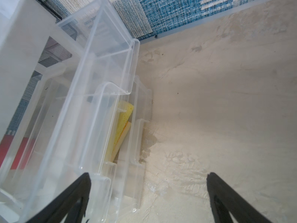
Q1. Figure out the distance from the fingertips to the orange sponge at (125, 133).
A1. ~19.9 centimeters

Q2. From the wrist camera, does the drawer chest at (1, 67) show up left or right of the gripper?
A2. left

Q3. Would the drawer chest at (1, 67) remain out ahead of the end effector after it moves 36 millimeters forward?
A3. yes

